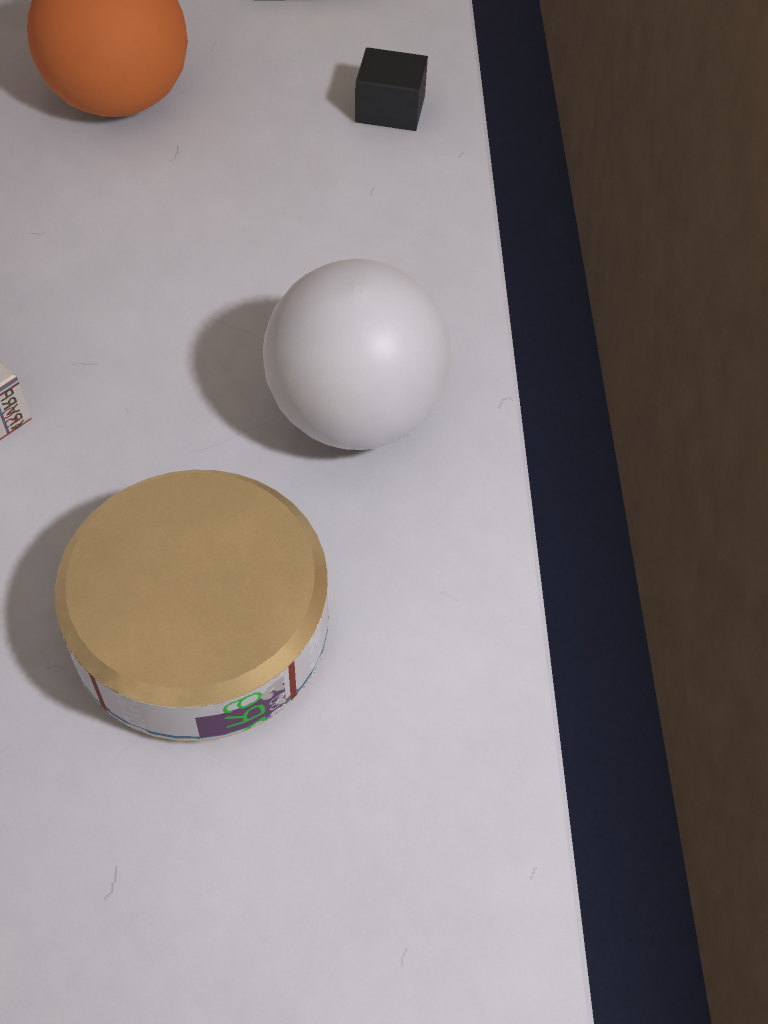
In this picture, how far from the camera is the ball at 357,354?
[1] 52.7 inches [2] 28.7 inches [3] 15.6 inches
[3] 15.6 inches
In this picture, how far from the camera is the can at 194,604?
[1] 7.8 inches [2] 14.6 inches [3] 4.2 inches [4] 27.2 inches
[2] 14.6 inches
In this picture, how far from the camera is pixel 354,368?
[1] 15.6 inches [2] 7.9 inches
[1] 15.6 inches
In this picture, how far from the camera is the block at 390,89?
[1] 20.7 inches [2] 10.0 inches
[1] 20.7 inches
In this picture, how far from the camera is pixel 139,364?
[1] 30.7 inches [2] 11.0 inches [3] 18.4 inches
[3] 18.4 inches
In this picture, how far from the camera is pixel 517,264?
[1] 37.2 inches [2] 111.3 inches [3] 64.3 inches
[3] 64.3 inches
How far from the camera would you say pixel 702,136 is?
[1] 91.9 inches [2] 192.4 inches [3] 402.8 inches [4] 43.9 inches
[4] 43.9 inches
How much distance separates the camera from pixel 8,425?
[1] 31.6 inches [2] 17.4 inches
[2] 17.4 inches
